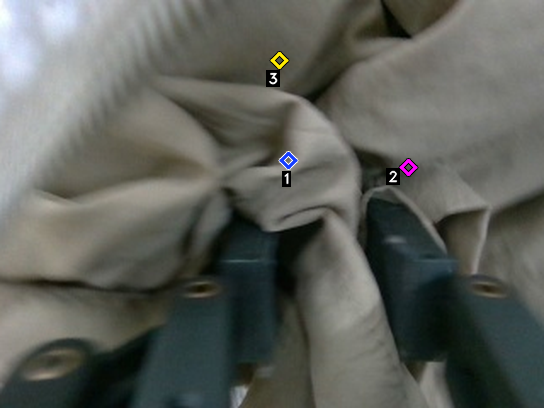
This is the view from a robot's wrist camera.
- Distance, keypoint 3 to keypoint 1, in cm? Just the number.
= 2.3
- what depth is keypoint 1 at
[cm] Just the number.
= 8.3
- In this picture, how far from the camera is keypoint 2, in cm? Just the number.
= 9.4
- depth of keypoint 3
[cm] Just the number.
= 8.4
